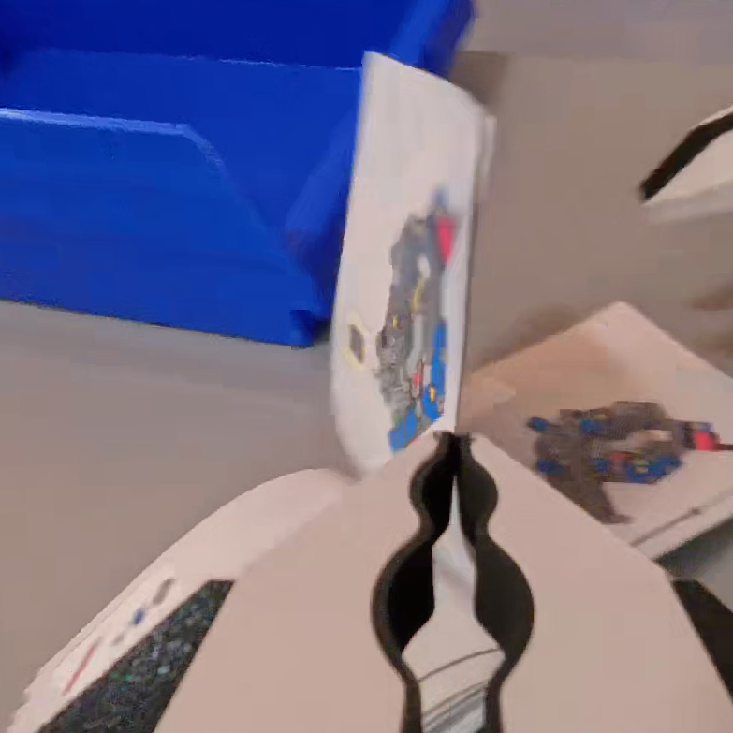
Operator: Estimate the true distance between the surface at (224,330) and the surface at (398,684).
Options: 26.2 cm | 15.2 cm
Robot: 26.2 cm
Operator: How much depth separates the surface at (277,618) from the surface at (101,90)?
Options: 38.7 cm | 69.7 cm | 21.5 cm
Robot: 38.7 cm
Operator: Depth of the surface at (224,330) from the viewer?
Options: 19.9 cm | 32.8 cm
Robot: 32.8 cm
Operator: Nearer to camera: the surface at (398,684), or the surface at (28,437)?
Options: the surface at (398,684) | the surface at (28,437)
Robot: the surface at (398,684)
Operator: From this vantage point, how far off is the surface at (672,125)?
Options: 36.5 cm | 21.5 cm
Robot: 36.5 cm
